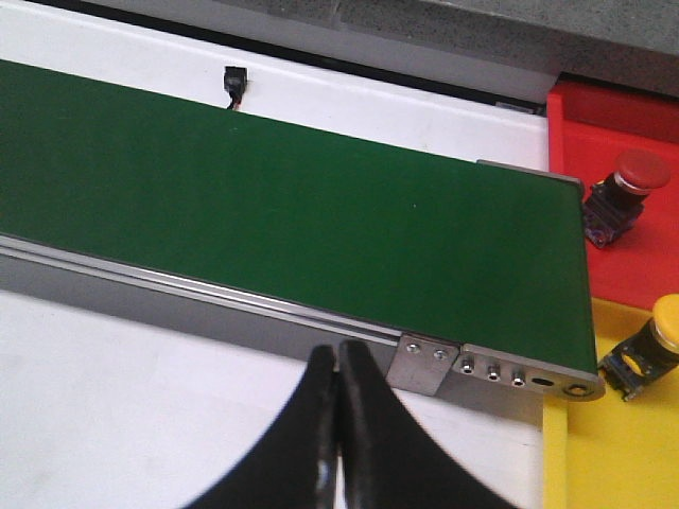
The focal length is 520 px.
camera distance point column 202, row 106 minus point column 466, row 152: -10.2 centimetres
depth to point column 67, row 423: 31.2 centimetres
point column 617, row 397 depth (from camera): 35.3 centimetres
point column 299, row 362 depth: 35.0 centimetres
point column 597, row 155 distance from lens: 50.3 centimetres
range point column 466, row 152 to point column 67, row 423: 38.4 centimetres
